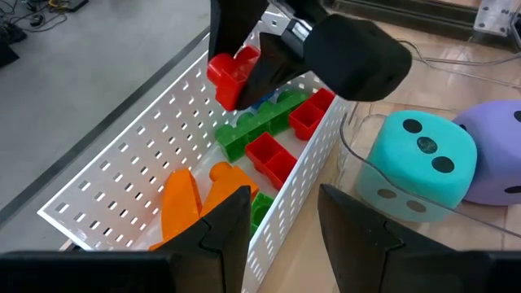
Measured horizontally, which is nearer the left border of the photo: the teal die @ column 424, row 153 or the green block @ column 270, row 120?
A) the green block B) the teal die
A)
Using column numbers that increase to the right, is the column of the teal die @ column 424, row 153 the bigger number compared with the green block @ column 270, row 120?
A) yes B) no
A)
